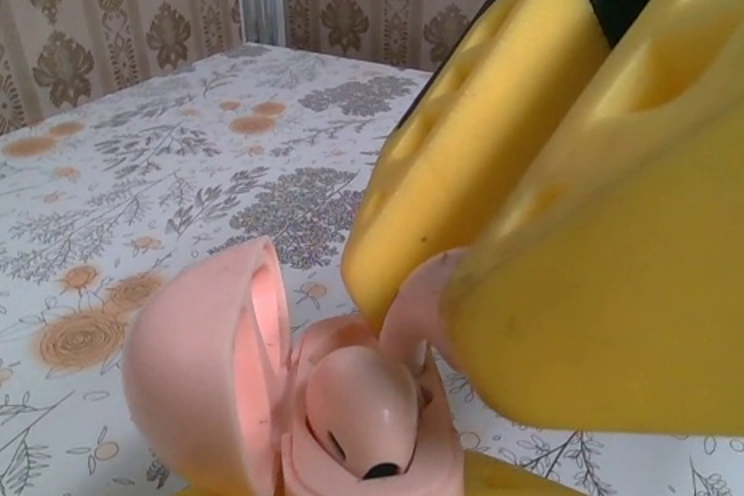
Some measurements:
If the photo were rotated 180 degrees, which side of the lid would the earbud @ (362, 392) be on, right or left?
left
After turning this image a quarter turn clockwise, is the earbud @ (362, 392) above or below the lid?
below
